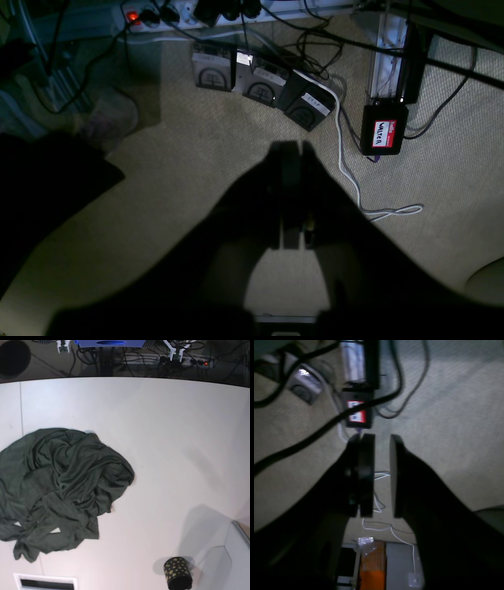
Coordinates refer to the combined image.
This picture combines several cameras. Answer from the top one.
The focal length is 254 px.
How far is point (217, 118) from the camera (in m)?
0.74
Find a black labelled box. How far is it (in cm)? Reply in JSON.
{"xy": [383, 132], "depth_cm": 67.2}
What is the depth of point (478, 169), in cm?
84.4
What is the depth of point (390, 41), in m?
0.54
